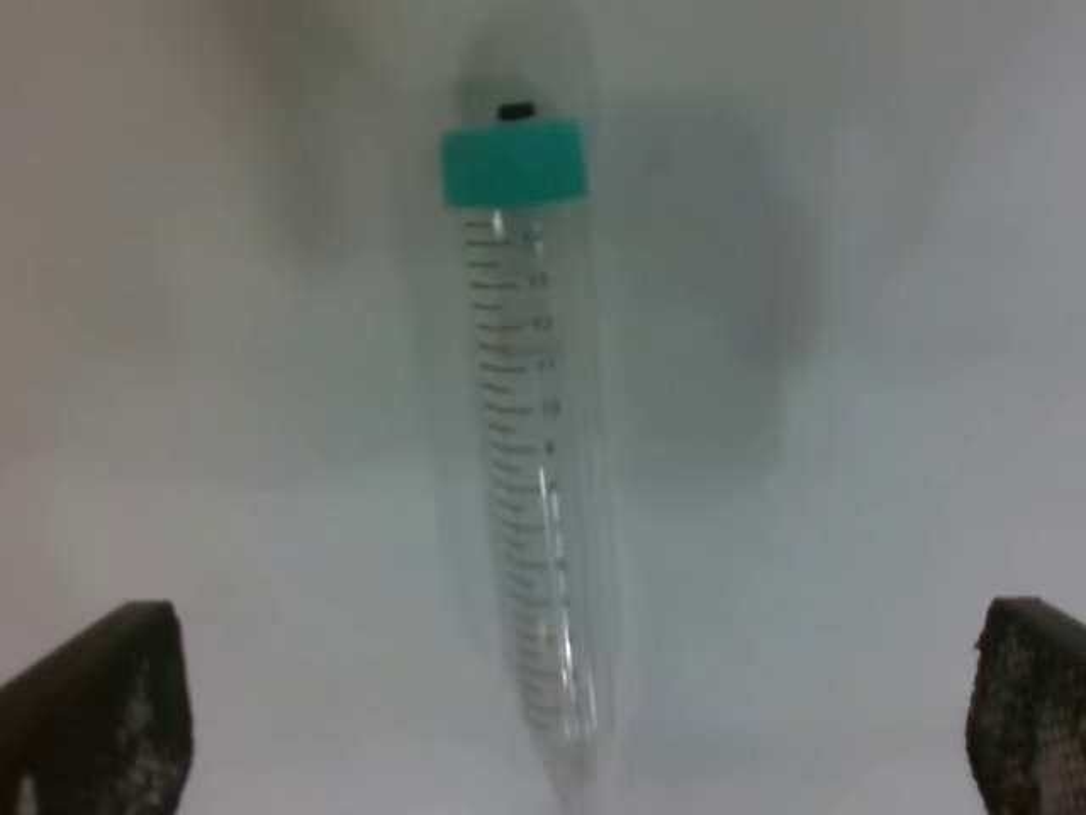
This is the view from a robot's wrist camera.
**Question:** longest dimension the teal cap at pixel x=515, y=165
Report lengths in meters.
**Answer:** 0.021 meters

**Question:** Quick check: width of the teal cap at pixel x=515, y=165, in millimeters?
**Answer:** 12 millimeters

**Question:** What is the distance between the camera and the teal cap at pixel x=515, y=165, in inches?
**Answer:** 5.8 inches

